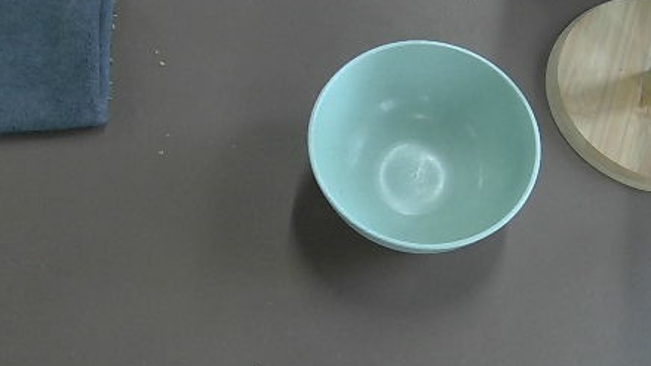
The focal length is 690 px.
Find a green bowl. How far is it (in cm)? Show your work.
Pixel: (423, 141)
Edges: (325, 194), (523, 95)
Size in pixels = √((523 − 325)² + (194 − 95)²) = 221 px
Actual size ≈ 13.2 cm
Depth = focal length × actual size ÷ size in pixels = 690 × 13.2 ÷ 221 = 41.2 cm
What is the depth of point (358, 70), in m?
0.412
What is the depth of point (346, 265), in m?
0.425
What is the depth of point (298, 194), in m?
0.440
